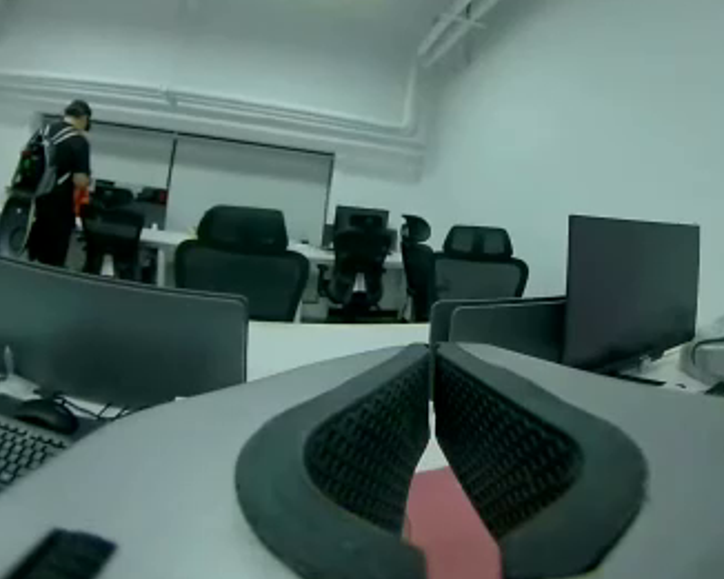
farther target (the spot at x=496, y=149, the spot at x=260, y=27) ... spot at x=260, y=27
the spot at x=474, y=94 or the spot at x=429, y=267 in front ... spot at x=429, y=267
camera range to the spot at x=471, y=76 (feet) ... 8.0
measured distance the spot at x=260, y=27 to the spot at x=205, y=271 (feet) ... 9.9
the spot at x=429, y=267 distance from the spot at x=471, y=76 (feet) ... 6.3
